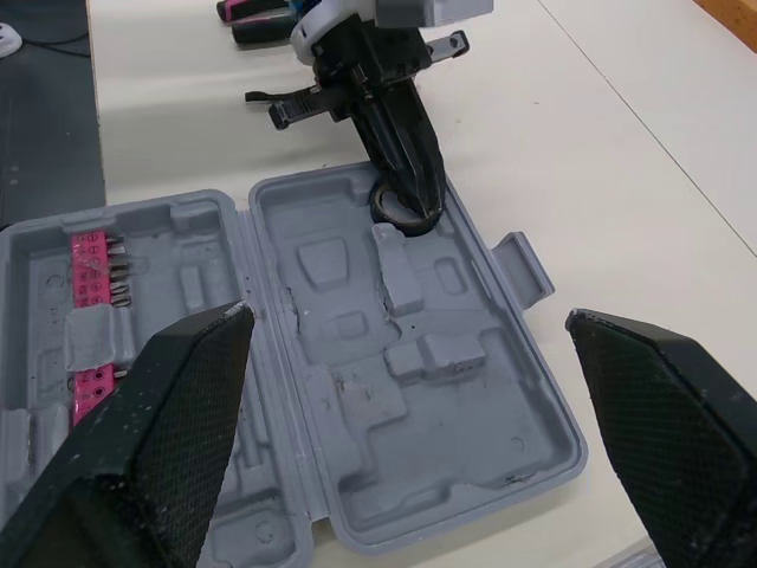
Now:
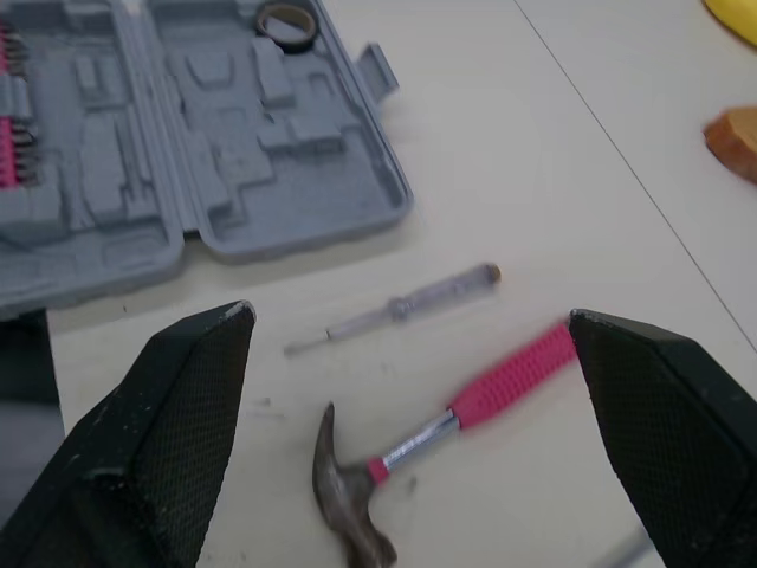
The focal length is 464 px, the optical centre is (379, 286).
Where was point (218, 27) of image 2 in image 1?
[328, 207]
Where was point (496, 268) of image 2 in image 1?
hidden
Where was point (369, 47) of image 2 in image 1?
[512, 237]
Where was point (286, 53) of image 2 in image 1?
[408, 237]
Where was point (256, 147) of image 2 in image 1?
[383, 371]
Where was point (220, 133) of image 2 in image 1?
[341, 354]
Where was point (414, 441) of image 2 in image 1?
out of view
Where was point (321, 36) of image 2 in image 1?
[446, 212]
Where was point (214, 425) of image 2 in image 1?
on the gripper
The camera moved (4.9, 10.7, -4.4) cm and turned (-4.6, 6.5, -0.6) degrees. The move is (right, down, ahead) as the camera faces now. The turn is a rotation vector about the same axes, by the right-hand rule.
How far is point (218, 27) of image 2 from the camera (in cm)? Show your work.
Same point in image 1: (328, 207)
Lens distortion: small
Without the rotation = (328, 207) rotated by (4.6, -6.5, 0.6) degrees = (273, 165)
Parallax in y = 165 - 27 = 138 px
Pixels from centre = 165 - 286 = -121 px
Depth = (focal length * move down - pixels from centre * move ahead) / parallax = (464 * 10.7 - (-121) * (-4.4)) / 138 = (4964.8 - 532.4) / 138 = 4432.4 / 138 = 32.1 cm
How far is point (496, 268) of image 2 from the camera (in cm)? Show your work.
Same point in image 1: hidden, so can't triangulate
Depth by eye: about 27.3 cm
